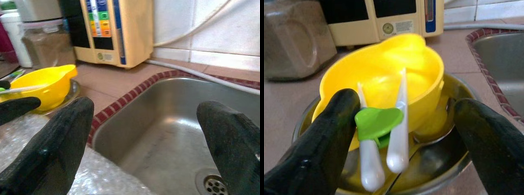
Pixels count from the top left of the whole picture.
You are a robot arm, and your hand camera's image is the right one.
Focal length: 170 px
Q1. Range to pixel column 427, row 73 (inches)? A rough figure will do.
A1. approx. 7 inches

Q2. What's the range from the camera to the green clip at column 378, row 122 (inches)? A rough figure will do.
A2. approx. 3 inches

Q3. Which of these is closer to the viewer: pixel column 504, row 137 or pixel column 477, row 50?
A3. pixel column 504, row 137

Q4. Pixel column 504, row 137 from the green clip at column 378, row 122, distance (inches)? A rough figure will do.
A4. approx. 2 inches

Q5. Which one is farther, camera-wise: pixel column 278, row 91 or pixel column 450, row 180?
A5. pixel column 278, row 91

